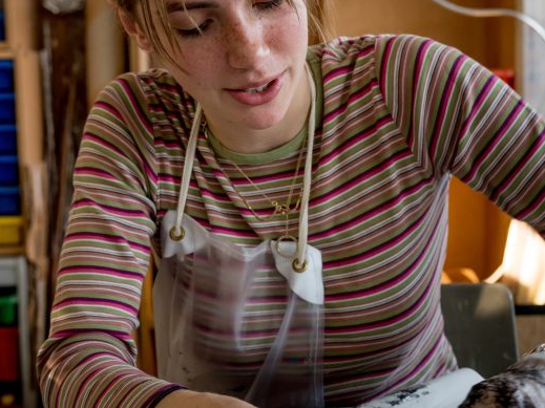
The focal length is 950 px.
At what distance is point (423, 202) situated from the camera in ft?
3.80

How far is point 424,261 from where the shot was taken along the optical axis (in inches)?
45.9

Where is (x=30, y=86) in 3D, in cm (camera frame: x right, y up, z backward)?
(-70, 34, -280)

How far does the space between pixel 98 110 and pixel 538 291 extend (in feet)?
4.23

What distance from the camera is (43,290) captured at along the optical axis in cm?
279

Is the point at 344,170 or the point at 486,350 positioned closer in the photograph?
the point at 344,170

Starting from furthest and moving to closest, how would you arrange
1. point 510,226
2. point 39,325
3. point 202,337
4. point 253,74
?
point 39,325, point 510,226, point 202,337, point 253,74

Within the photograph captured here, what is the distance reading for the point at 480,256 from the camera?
2682 mm

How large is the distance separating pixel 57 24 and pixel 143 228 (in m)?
2.04

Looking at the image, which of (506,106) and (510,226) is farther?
(510,226)

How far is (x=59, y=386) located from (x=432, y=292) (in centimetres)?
49

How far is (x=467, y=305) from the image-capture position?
1354 millimetres

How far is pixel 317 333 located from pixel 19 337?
1815 millimetres

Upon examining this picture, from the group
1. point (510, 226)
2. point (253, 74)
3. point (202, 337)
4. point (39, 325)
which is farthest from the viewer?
point (39, 325)

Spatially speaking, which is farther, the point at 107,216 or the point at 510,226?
the point at 510,226

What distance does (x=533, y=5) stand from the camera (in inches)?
102

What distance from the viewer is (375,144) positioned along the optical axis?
1.14 meters

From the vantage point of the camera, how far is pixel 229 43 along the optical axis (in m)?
0.98

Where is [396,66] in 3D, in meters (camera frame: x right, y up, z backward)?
(0.15, 0.16, -1.13)

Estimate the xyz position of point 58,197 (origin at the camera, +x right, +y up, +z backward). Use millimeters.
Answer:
(-642, 18, -2889)

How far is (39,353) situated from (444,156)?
0.51m

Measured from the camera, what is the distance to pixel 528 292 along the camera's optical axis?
2.17 metres

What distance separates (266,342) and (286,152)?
23cm
